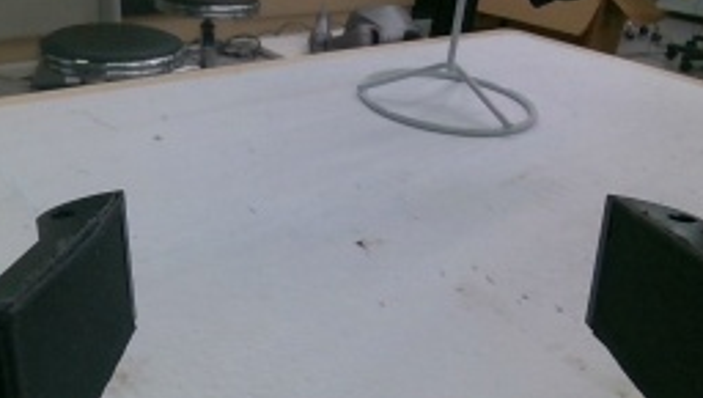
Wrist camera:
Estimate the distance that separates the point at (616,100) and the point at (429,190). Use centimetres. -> 28.9 centimeters
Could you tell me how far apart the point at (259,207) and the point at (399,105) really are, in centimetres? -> 19.9 centimeters
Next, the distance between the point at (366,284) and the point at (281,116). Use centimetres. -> 19.2 centimeters
